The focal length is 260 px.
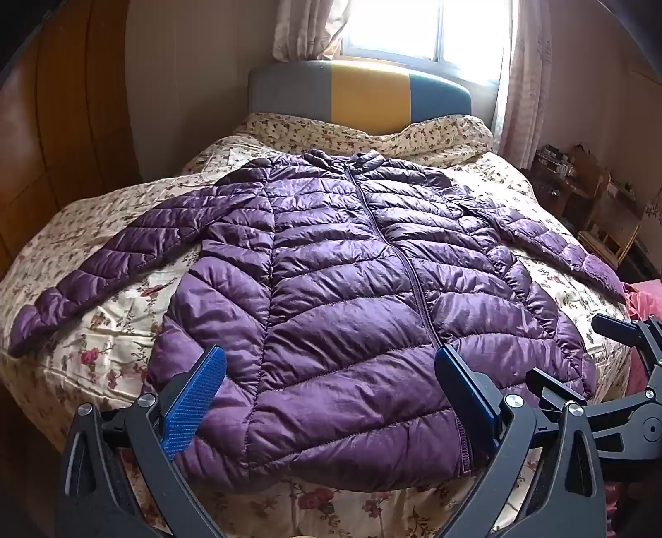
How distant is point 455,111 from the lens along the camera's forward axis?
97.9cm

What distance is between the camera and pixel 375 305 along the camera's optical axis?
0.21 metres

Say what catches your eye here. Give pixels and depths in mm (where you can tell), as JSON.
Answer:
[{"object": "wooden wardrobe", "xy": [62, 137]}, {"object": "padded headboard", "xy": [360, 91], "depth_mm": 904}, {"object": "floral bedspread", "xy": [103, 331]}, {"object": "purple quilted puffer jacket", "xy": [343, 298], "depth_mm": 223}, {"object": "bright window", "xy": [426, 29]}]

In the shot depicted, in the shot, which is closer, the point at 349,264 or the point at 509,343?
the point at 509,343

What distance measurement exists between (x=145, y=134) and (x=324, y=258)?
1.76m

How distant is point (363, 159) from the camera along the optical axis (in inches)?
19.75

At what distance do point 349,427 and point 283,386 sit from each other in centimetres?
5.6

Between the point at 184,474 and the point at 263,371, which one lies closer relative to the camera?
the point at 184,474

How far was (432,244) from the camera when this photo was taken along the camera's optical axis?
304mm

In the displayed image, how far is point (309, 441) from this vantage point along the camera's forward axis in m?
0.13

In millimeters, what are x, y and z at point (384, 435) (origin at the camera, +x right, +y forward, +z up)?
(33, 137, -99)

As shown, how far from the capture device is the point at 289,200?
371 millimetres

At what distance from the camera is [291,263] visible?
250 millimetres

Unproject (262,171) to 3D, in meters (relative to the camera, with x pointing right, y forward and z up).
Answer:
(-0.125, 0.423, 0.191)

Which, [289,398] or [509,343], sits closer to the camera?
[289,398]

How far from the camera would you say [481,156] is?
98.2 centimetres

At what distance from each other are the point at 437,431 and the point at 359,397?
6.0 centimetres

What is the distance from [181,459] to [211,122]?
1615 millimetres
